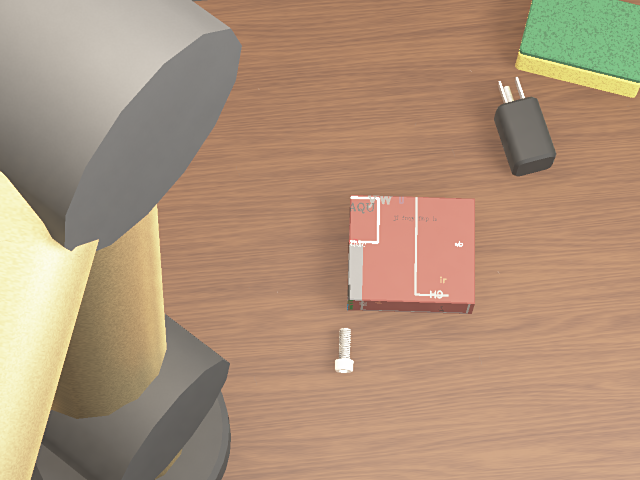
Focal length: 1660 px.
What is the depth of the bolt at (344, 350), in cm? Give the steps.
Actual size ≈ 3.1 cm
Opposite edges: (344, 328), (344, 372)
Size in pixels = 372 − 328 = 44 px
Distance from the camera = focal length × actual size / size in pixels = 1660 × 3.1 / 44 = 117.0 cm
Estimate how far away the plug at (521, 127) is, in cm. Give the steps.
Actual size ≈ 6.7 cm
Opposite edges: (508, 86), (536, 171)
Size in pixels = √((536 − 508)² + (171 − 86)²) = 89 px
Distance from the camera = focal length × actual size / size in pixels = 1660 × 6.7 / 89 = 125.0 cm
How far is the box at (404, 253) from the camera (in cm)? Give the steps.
Actual size ≈ 8.6 cm
Opposite edges: (348, 252), (474, 256)
Size in pixels = √((474 − 348)² + (256 − 252)²) = 126 px
Distance from the camera = focal length × actual size / size in pixels = 1660 × 8.6 / 126 = 113.3 cm
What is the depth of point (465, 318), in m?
1.147
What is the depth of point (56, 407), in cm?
89.7
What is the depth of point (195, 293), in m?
1.153
